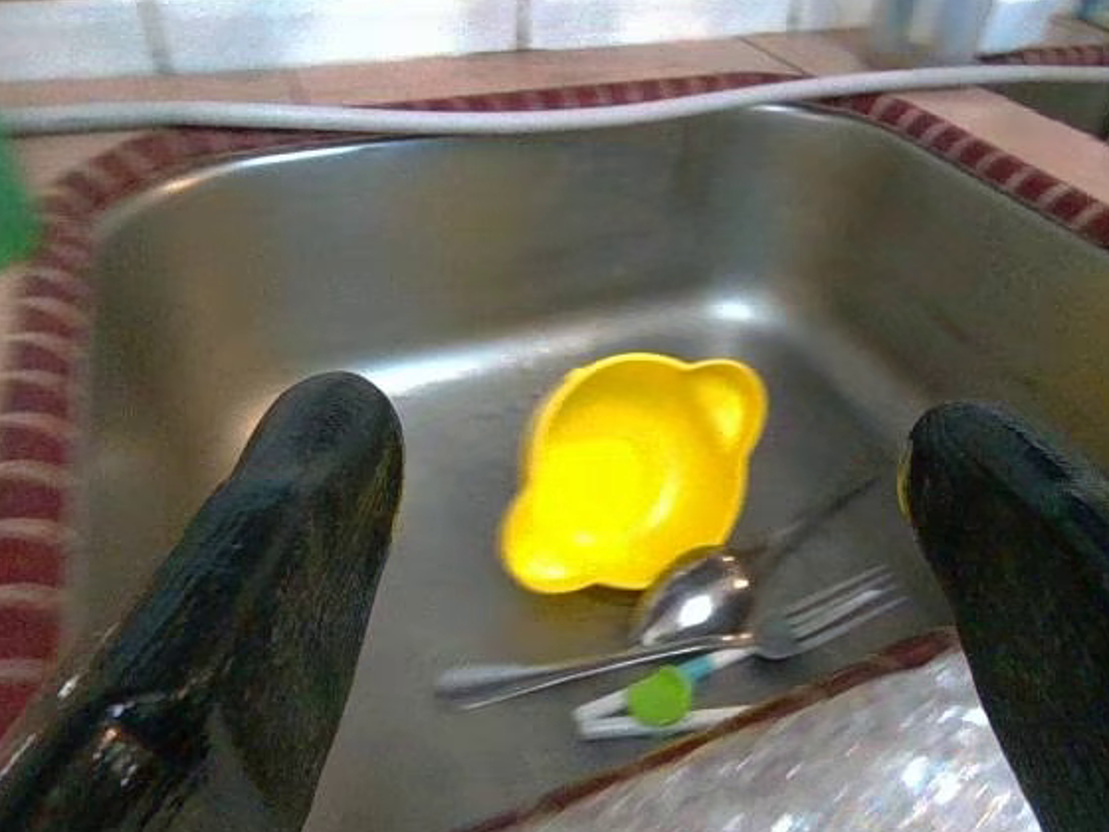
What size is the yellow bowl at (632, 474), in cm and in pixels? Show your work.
Actual span ≈ 10.7 cm
Opposite edges: (603, 587), (664, 356)
Apparent span = √((664 − 603)² + (587 − 356)²) = 239 px
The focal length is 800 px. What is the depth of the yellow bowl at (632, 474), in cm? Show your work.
Depth = focal length × actual span / apparent span = 800 × 10.7 / 239 = 35.8 cm
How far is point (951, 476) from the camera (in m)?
0.090
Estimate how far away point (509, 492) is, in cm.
39.9
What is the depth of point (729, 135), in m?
0.440
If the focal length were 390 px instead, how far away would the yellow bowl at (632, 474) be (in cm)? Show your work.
Depth = focal length × actual span / apparent span = 390 × 10.7 / 239 = 17.5 cm
